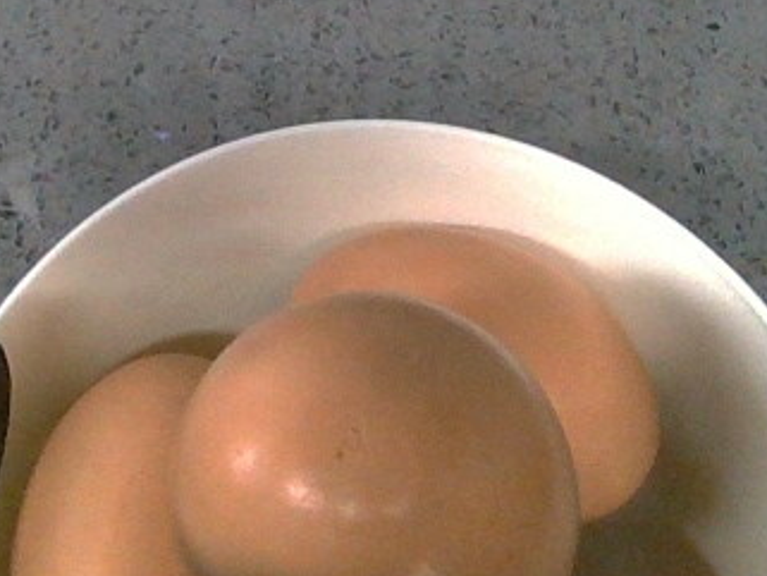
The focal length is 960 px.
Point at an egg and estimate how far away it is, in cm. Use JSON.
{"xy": [376, 512], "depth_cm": 8.1}
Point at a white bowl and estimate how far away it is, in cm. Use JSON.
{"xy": [201, 249], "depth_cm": 14.3}
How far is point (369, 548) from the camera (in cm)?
8.1
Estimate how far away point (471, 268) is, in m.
0.132
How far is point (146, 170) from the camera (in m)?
0.199
